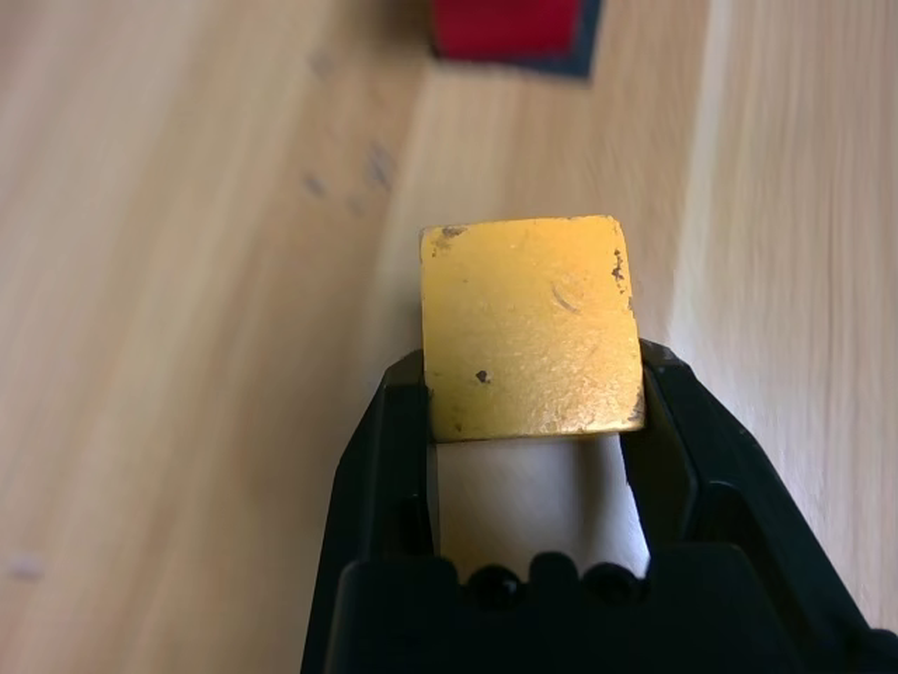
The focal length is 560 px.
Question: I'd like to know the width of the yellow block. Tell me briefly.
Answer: Maybe 0.043m.

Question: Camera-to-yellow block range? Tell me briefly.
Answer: Somewhere near 0.115m.

